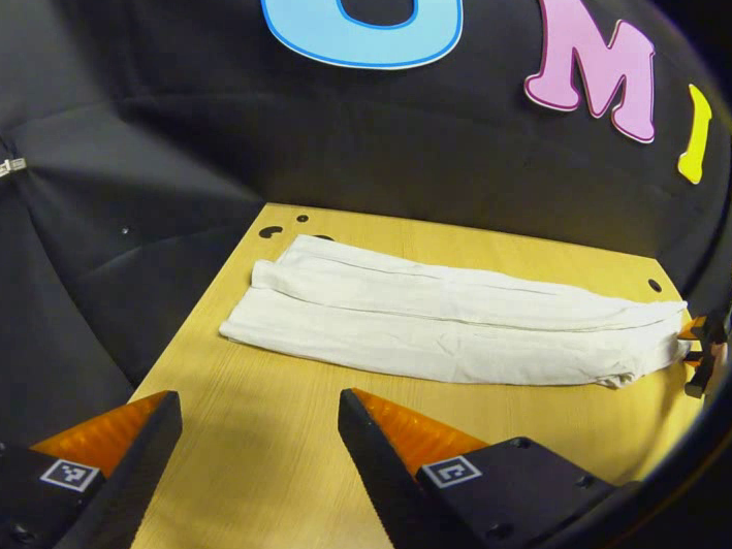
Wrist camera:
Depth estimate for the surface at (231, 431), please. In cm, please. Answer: 29.4 centimeters
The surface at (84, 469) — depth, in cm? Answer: 5.3 centimeters
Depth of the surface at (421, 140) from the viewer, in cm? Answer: 50.8 centimeters
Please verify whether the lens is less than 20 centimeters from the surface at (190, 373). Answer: No
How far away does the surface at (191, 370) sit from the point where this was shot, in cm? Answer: 34.1 centimeters
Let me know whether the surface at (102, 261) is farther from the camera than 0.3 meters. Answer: Yes
